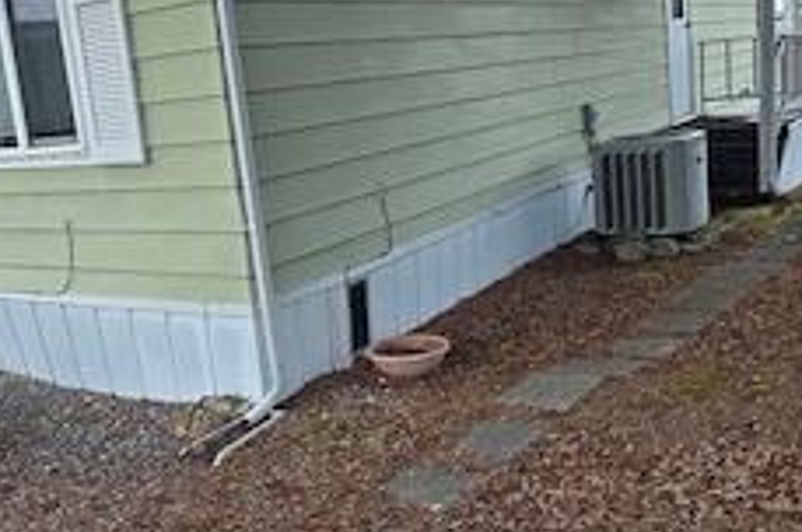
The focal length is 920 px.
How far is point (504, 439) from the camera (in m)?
4.04
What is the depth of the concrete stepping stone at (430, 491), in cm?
365.0
